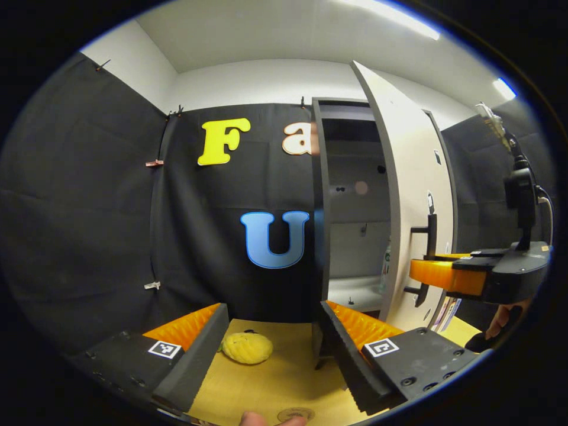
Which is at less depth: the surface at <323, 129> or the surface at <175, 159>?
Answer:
The surface at <323, 129>.
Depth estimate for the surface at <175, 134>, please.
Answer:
90.8 centimeters.
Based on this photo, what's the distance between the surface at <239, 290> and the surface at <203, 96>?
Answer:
140.6 centimeters.
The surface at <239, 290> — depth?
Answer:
85.6 centimeters.
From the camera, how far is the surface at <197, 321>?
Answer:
10.2 centimeters.
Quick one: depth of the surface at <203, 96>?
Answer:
98.9 centimeters.
